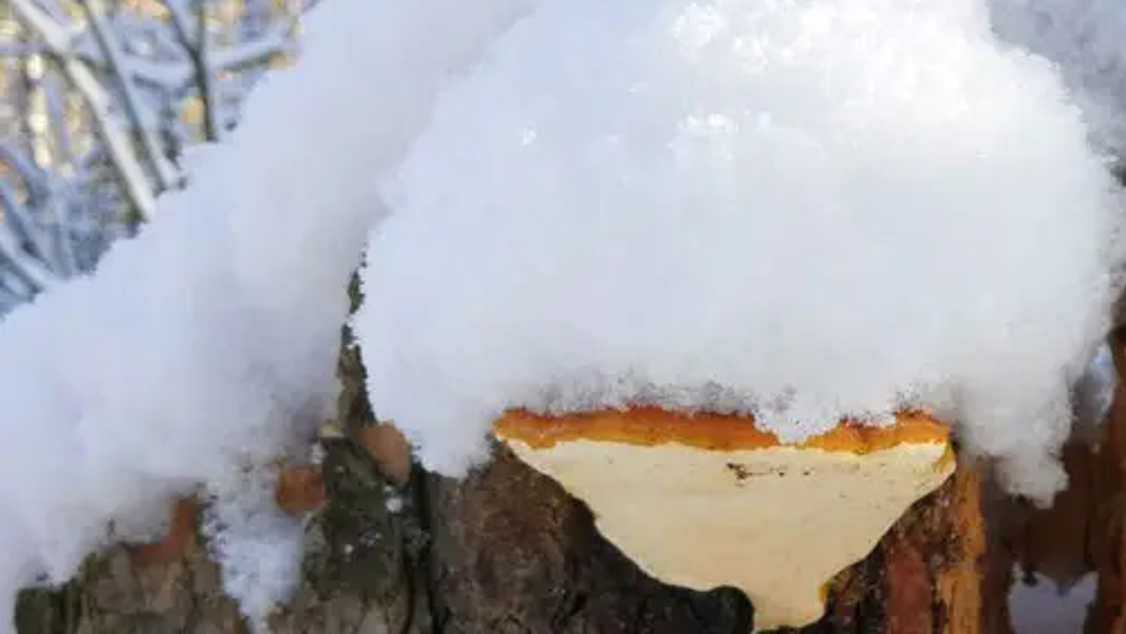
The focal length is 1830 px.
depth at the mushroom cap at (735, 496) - 47.4 cm
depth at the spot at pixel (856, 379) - 45.7 cm
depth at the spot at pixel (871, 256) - 46.4 cm
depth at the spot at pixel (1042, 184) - 49.6 cm
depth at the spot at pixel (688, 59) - 48.8 cm
